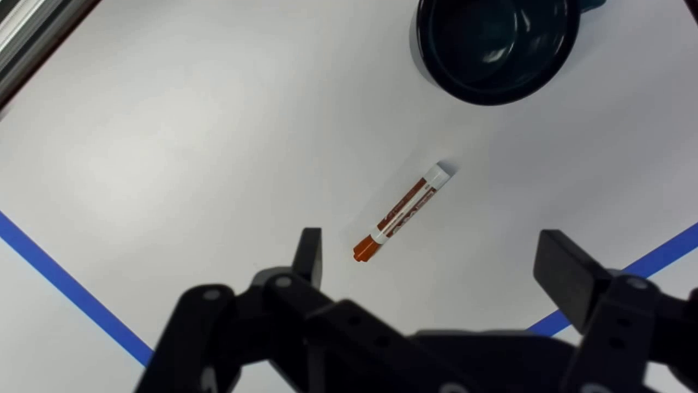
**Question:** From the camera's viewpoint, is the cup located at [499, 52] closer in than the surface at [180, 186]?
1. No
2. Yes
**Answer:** 2

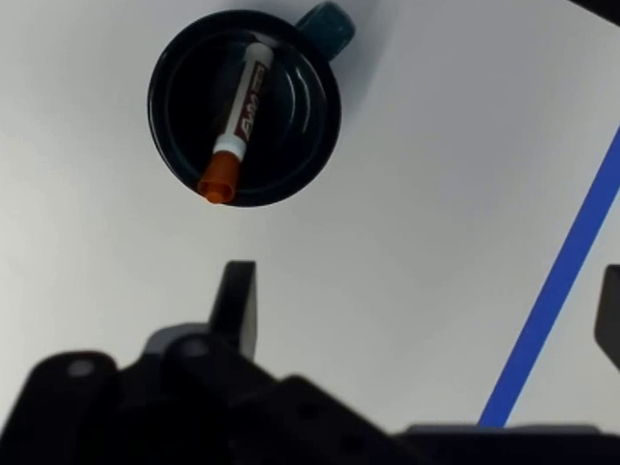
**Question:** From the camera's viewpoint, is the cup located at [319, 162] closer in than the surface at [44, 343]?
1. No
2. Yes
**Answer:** 2

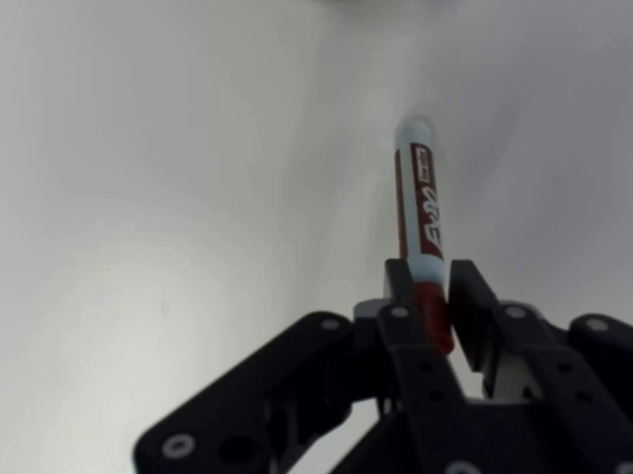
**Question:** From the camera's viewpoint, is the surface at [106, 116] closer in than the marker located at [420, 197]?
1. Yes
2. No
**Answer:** 2

